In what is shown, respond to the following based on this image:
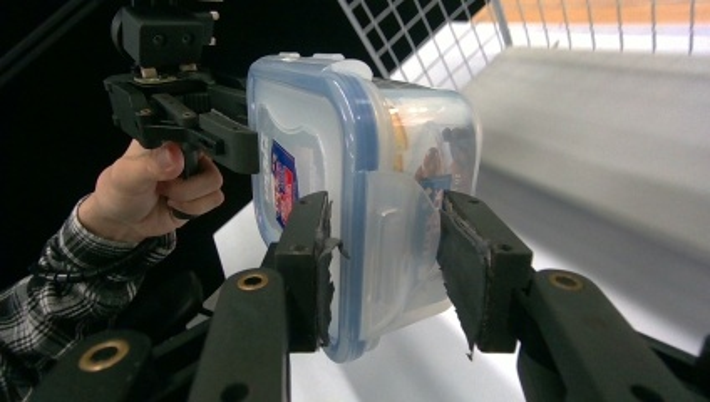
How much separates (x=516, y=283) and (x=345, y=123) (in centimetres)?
5.2

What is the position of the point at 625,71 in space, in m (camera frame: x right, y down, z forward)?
(0.229, -0.109, 0.305)

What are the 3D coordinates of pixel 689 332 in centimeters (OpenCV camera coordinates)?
(17.8, 7.0, 19.3)

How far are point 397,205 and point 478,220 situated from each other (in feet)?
0.068

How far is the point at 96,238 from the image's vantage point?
11.24 inches

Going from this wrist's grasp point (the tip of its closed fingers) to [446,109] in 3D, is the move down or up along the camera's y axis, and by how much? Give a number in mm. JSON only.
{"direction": "up", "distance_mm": 32}

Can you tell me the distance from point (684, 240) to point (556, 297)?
0.209 meters

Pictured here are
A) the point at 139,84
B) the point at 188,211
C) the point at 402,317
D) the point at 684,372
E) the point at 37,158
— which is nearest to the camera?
the point at 684,372

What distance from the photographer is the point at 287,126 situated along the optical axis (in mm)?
150

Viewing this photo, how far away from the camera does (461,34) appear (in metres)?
0.529

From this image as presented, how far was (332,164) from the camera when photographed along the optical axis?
0.341 feet

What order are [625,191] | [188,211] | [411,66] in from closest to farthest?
1. [625,191]
2. [188,211]
3. [411,66]

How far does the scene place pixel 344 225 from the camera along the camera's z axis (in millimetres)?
95

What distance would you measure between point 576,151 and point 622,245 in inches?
3.21

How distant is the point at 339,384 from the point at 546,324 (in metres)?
0.258

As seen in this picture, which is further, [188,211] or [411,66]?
[411,66]

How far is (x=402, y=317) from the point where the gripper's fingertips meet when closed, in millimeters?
34

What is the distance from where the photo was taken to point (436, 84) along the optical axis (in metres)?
0.482

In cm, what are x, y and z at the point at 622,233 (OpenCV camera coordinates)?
(17.9, 2.2, 24.2)

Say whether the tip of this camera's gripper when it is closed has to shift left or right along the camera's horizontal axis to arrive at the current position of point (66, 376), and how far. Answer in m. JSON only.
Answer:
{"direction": "left", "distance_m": 0.049}

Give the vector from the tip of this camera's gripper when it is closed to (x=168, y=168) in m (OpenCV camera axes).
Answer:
(-0.124, -0.026, 0.112)

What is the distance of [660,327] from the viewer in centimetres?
20.0

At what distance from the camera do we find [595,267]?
0.238 meters

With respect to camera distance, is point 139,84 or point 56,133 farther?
point 56,133

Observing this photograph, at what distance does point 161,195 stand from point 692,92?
1.297 feet

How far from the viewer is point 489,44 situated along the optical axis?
18.52 inches

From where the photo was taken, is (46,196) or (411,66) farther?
(46,196)
